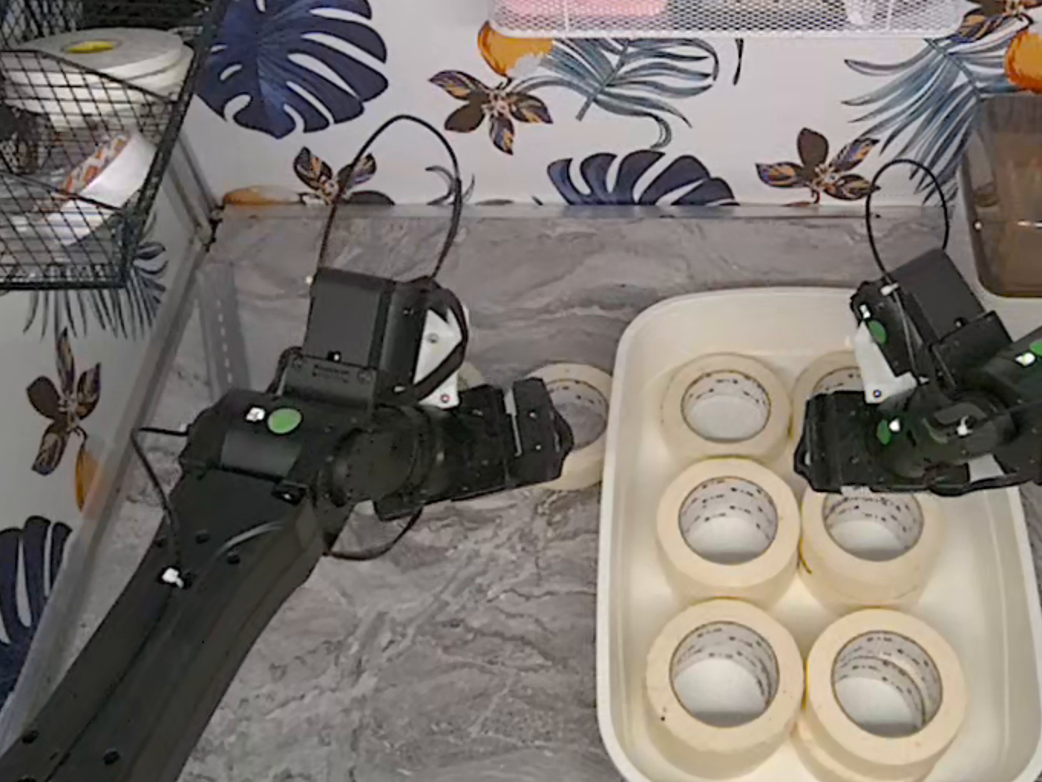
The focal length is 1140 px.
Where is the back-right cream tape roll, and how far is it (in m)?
(730, 407), 1.066 m
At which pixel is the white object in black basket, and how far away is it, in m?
(85, 105), 0.823 m
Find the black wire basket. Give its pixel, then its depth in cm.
(22, 114), 82.1 cm
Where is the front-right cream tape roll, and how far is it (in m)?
(884, 699), 0.900 m
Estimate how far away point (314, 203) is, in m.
1.27
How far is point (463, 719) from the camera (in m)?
0.89
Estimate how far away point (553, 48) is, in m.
1.12
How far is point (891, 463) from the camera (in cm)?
75.4
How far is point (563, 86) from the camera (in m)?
1.15
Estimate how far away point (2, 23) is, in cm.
93.1
